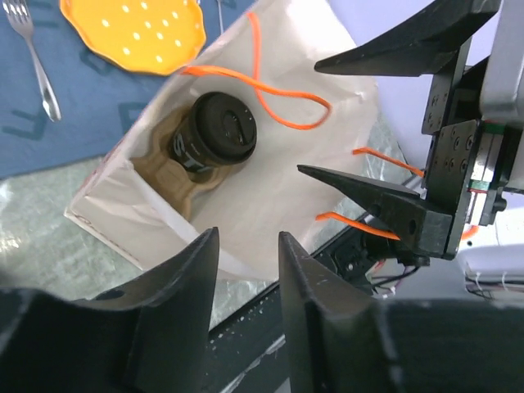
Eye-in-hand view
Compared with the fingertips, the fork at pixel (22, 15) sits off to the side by 28.7 centimeters to the left.
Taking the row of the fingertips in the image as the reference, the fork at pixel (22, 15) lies above it.
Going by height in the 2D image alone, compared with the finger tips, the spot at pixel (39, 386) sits lower.
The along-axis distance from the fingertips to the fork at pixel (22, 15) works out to 33.0 centimeters.
